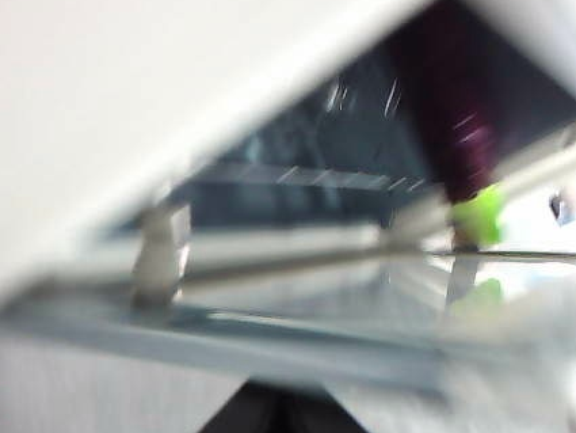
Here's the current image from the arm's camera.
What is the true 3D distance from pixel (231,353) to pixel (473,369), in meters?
Approximately 0.082 m.
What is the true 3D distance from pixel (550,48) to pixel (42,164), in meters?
Approximately 0.206 m.
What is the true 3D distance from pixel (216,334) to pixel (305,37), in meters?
Approximately 0.071 m.
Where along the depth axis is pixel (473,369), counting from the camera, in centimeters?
Approximately 17.6 cm.
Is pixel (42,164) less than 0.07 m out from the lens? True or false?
False.
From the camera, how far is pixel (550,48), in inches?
Approximately 9.9 in.
